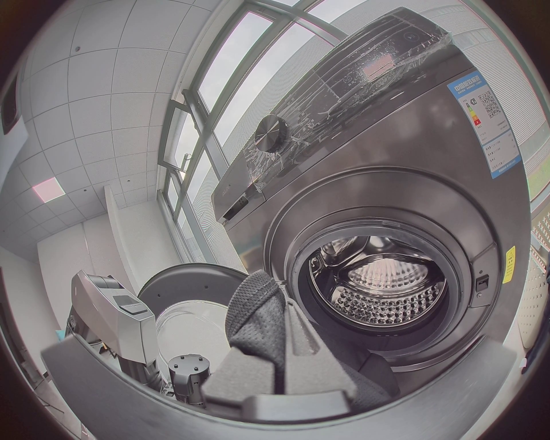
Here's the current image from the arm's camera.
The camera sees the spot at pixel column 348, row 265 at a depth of fifty-three centimetres.
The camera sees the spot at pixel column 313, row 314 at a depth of thirty-one centimetres.
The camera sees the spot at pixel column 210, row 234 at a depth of two hundred thirty-one centimetres.
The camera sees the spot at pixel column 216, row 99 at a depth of one hundred thirty-six centimetres.
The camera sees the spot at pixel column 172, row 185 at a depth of two hundred ninety-six centimetres.
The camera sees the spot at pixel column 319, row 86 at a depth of fifteen centimetres.
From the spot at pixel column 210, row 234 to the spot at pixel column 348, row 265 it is two hundred twenty-three centimetres.
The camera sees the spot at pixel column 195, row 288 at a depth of twenty-nine centimetres.
